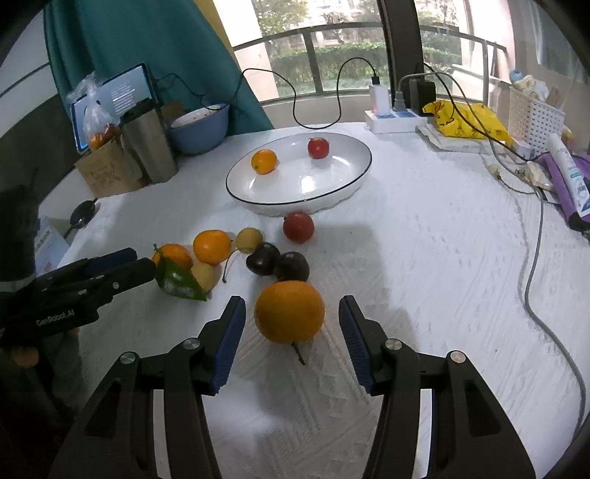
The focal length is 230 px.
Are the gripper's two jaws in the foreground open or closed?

Open

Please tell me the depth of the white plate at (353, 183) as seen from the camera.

20 centimetres.

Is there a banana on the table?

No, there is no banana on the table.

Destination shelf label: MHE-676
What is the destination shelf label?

The destination shelf label is MHE-676.

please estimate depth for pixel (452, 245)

16 centimetres.

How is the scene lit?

Daylight comes in through the windows at the back of the scene.

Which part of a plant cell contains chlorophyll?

The chloroplast

